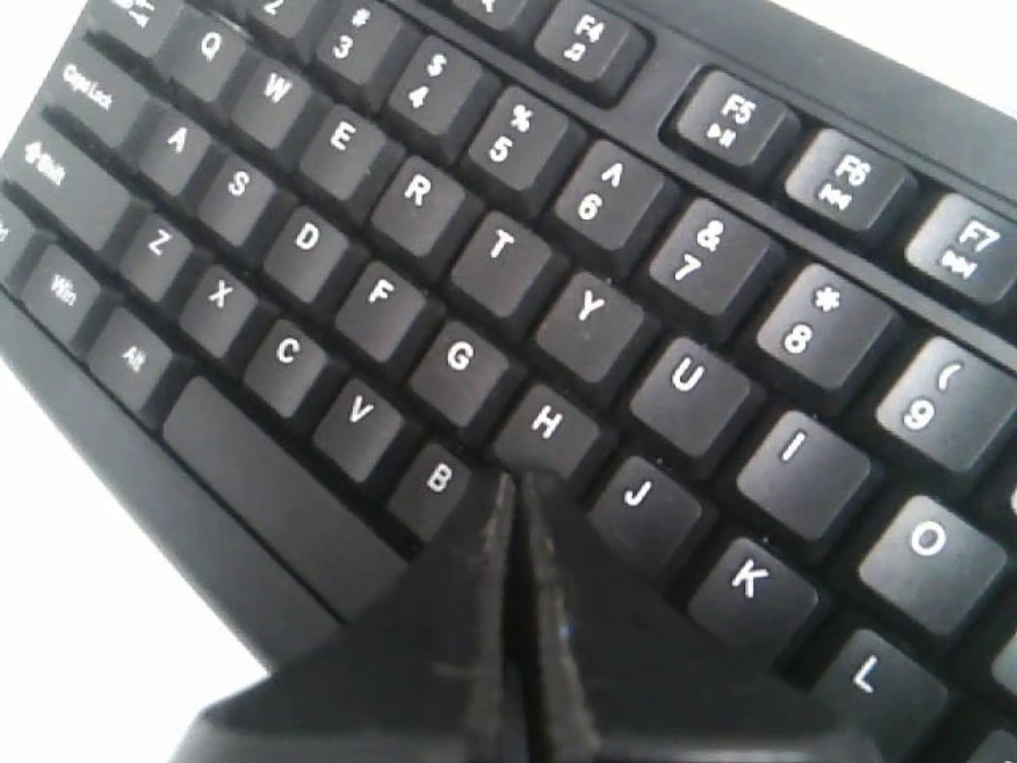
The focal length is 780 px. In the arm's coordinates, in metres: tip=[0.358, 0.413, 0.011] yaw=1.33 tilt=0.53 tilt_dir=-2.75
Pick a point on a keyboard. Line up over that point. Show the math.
Keyboard: pixel (347, 255)
Going straight down, the gripper lands at: (528, 562)
Error right in the picture ~ -0.036 m
Error up in the picture ~ 0.052 m
Picture right, in the arm's axes = (cos(yaw), sin(yaw)) = (cos(1.33), sin(1.33)) = (0.238, 0.971)
Picture up, in the arm's axes = (-sin(yaw), cos(yaw)) = (-0.971, 0.238)
Move = error right * picture right + error up * picture up = -0.036 * (0.238, 0.971) + 0.052 * (-0.971, 0.238) = (-0.059, -0.023) m
New position = tip + move = (0.358, 0.413) + (-0.059, -0.023) = (0.299, 0.390) m
Distance to move = sqrt((-0.059)**2 + (-0.023)**2) = 0.063 m
Already lined up (within 0.02 m)? 0.063 >= 0.02, so no
